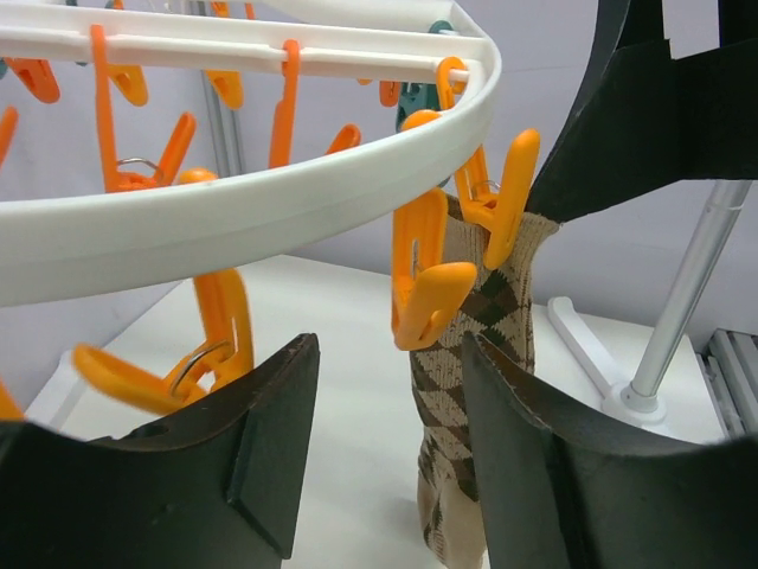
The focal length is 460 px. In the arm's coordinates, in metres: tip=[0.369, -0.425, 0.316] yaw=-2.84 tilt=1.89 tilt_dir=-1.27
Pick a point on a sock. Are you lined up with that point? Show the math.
Sock: at (443, 413)
Going straight down, the gripper lands: below the picture
Error right in the picture ~ 0.027 m
Error up in the picture ~ 0.045 m
Picture right, in the arm's axes = (cos(yaw), sin(yaw)) = (cos(-2.84), sin(-2.84)) = (-0.955, -0.297)
Picture up, in the arm's axes = (-sin(yaw), cos(yaw)) = (0.297, -0.955)
Move = error right * picture right + error up * picture up = 0.027 * (-0.955, -0.297) + 0.045 * (0.297, -0.955) = (-0.012, -0.051) m
New position = tip + move = (0.369, -0.425) + (-0.012, -0.051) = (0.357, -0.476) m
Distance to move = sqrt((-0.012)**2 + (-0.051)**2) = 0.052 m
Lined up (within 0.02 m)? 0.052 >= 0.02, so no
